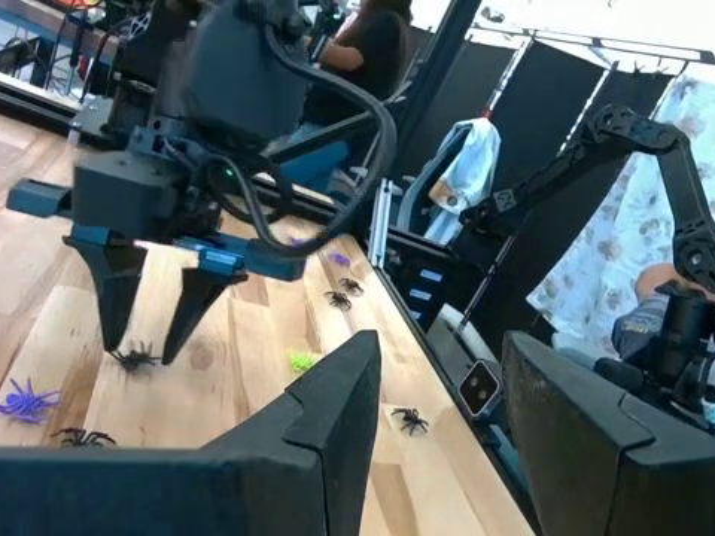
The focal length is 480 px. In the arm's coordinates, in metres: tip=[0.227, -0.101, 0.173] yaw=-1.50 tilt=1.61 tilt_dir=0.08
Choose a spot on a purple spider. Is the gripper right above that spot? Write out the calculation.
Purple spider: pixel (27, 404)
Where the gripper would land: below the picture
Offset right in the picture ≈ -0.155 m
Offset up in the picture ≈ 0.135 m
Picture right, in the arm's axes = (cos(yaw), sin(yaw)) = (cos(-1.50), sin(-1.50)) = (0.071, -0.997)
Picture up, in the arm's axes = (-sin(yaw), cos(yaw)) = (0.997, 0.071)
Move = offset right · picture right + offset up · picture up = -0.155 · (0.071, -0.997) + 0.135 · (0.997, 0.071) = (0.124, 0.164) m
Target = tip + move = (0.227, -0.101) + (0.124, 0.164) = (0.351, 0.063) m
Length of the move = √(0.124² + 0.164²) = 0.206 m
Lined up (within 0.02 m)? 0.206 ≥ 0.02, so no
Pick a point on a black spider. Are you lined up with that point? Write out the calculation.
Black spider: pixel (414, 422)
Where the gripper would land: below the picture
Offset right in the picture ≈ 0.093 m
Offset up in the picture ≈ 0.273 m
Picture right, in the arm's axes = (cos(yaw), sin(yaw)) = (cos(-1.50), sin(-1.50)) = (0.071, -0.997)
Picture up, in the arm's axes = (-sin(yaw), cos(yaw)) = (0.997, 0.071)
Move = offset right · picture right + offset up · picture up = 0.093 · (0.071, -0.997) + 0.273 · (0.997, 0.071) = (0.279, -0.073) m
Target = tip + move = (0.227, -0.101) + (0.279, -0.073) = (0.506, -0.174) m
Length of the move = √(0.279² + (-0.073)²) = 0.288 m
Lined up (within 0.02 m)? 0.288 ≥ 0.02, so no
